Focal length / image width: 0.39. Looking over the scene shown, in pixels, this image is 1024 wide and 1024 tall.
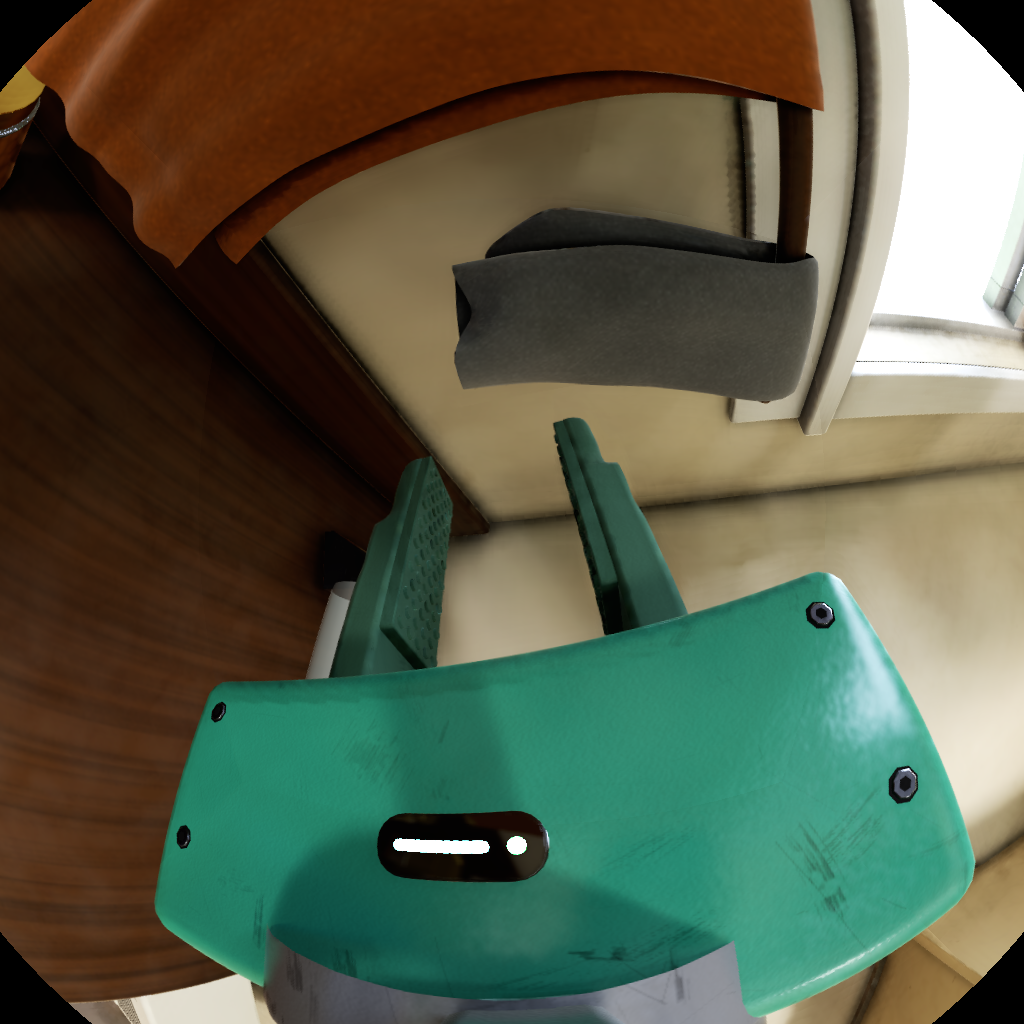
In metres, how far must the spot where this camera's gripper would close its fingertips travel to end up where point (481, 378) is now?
0.060

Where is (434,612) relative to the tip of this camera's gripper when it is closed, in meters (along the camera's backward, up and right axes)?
(0.046, -0.048, -0.015)

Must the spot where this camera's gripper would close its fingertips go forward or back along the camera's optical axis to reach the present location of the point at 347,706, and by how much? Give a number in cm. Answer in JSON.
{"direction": "back", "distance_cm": 9.6}

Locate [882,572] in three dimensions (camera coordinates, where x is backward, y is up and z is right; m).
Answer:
(-0.374, -0.083, 0.506)

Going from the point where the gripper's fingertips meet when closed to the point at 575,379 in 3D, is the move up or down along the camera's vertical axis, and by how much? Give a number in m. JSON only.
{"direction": "up", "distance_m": 0.046}

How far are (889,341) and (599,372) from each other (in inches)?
14.70

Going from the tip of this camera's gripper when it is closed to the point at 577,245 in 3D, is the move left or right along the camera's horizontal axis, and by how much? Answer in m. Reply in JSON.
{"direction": "right", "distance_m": 0.035}

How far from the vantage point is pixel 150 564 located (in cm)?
20.3

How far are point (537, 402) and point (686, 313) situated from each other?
8.88 inches

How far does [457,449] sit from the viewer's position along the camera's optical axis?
0.445 metres

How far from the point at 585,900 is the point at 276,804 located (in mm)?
41

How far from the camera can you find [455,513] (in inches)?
21.22

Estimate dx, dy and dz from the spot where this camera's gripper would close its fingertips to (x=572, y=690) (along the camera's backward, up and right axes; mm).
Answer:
(101, -43, 12)

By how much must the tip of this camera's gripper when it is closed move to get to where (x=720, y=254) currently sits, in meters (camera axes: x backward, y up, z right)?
(-0.003, 0.102, 0.106)

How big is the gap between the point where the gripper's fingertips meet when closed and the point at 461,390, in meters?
0.239

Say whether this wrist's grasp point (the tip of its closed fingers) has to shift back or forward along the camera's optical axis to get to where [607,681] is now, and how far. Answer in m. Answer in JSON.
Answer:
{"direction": "back", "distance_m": 0.102}

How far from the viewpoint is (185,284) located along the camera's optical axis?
20.5 centimetres

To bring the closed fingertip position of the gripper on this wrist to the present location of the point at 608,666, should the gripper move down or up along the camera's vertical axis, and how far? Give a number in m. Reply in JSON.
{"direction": "down", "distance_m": 0.041}

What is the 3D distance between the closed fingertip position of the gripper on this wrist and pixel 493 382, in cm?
6.5

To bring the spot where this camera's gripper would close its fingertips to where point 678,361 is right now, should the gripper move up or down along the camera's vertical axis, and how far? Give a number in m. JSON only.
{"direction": "up", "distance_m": 0.054}
